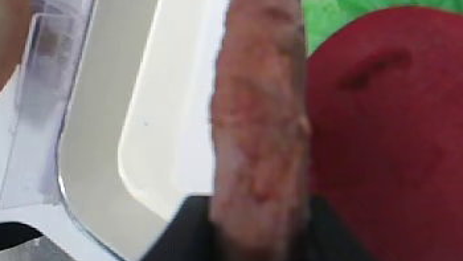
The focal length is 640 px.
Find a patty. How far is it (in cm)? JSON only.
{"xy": [261, 127], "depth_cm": 10.0}
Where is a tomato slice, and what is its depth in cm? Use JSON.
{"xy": [439, 163], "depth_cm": 16.4}
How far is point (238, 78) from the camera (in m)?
0.105
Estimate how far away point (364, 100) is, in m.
0.174
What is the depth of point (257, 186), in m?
0.099
